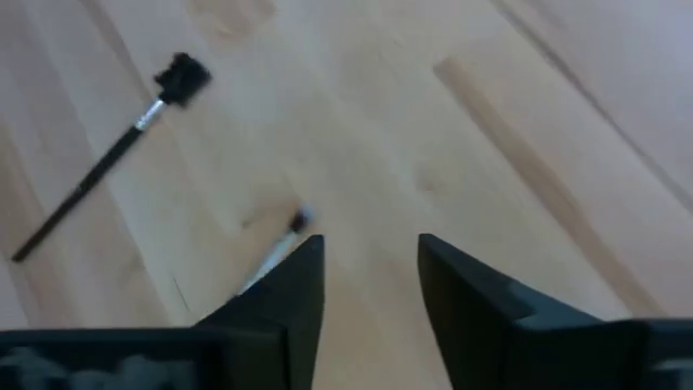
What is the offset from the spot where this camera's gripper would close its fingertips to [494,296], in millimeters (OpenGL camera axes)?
(18, -2, 41)

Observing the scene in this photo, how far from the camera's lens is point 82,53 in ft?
0.71

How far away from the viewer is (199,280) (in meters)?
0.17

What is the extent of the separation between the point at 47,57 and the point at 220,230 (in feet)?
0.56

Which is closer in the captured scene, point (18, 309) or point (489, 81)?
point (489, 81)

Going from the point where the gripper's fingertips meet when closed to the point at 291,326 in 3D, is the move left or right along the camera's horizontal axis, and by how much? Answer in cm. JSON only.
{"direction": "left", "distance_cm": 2.0}

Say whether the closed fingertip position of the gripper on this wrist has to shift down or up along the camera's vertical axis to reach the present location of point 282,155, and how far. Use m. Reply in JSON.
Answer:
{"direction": "up", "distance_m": 0.037}

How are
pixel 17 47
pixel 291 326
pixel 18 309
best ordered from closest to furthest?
1. pixel 291 326
2. pixel 18 309
3. pixel 17 47

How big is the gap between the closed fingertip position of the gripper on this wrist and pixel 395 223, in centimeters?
5.1

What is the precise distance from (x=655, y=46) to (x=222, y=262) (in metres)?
0.22

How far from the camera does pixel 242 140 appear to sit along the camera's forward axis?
0.18 m

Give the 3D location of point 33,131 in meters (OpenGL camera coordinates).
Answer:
(-0.191, 0.037, -0.214)

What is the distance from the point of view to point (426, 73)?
0.551ft

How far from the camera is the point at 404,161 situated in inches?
6.41

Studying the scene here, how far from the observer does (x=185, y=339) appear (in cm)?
3.4

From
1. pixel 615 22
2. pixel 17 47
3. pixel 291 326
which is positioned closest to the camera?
pixel 291 326

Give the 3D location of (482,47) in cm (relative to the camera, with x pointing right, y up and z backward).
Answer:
(6.5, 6.8, -16.4)

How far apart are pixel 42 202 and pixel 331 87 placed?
0.18 m

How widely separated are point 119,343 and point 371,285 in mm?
130

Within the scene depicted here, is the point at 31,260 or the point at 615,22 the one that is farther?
the point at 31,260

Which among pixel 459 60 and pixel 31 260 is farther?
pixel 31 260

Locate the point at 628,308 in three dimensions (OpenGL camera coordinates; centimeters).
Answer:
(11.0, -4.5, -13.5)

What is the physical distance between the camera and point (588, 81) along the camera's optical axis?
0.15 meters

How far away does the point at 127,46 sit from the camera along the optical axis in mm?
210

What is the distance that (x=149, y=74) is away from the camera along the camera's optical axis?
0.20 metres

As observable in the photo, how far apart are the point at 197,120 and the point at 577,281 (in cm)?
19.5
